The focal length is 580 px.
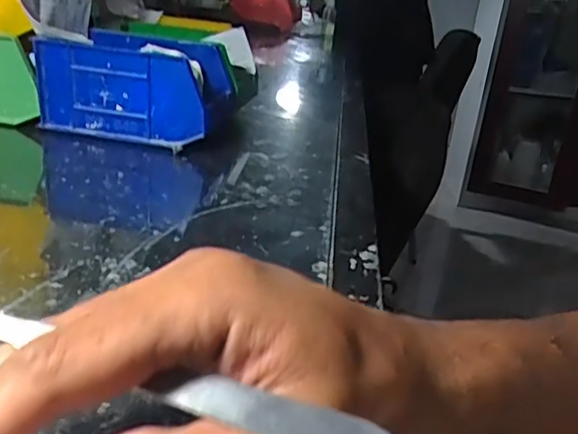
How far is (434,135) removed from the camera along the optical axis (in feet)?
3.814

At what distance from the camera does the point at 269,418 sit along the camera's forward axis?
14.0cm

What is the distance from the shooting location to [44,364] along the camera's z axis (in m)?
0.129

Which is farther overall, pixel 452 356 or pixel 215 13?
pixel 215 13

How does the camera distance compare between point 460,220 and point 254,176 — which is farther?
point 460,220

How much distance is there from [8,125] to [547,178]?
8.600 feet

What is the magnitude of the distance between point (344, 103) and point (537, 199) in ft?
7.168

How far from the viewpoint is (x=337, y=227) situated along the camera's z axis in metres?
0.432

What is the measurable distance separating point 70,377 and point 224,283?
1.63 inches

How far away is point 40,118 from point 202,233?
27.7cm

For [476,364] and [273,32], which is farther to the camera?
[273,32]

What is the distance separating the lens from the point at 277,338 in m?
0.147

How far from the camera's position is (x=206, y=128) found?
0.533 meters

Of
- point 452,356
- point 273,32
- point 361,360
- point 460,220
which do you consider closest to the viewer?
point 361,360

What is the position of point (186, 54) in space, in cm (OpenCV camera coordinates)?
(-10.4, -16.4, 58.9)

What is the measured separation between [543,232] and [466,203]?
0.377m

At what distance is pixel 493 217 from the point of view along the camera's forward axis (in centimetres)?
272.1

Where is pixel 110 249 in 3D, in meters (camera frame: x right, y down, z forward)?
(-0.111, 0.020, 0.361)

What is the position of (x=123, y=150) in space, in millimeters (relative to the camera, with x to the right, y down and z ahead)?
(-158, -64, 556)

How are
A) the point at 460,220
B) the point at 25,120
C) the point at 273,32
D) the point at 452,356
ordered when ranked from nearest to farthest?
the point at 452,356, the point at 25,120, the point at 273,32, the point at 460,220

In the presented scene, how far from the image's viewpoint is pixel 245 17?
1632mm

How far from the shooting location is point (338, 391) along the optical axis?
0.490 feet

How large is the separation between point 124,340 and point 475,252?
2.400 meters
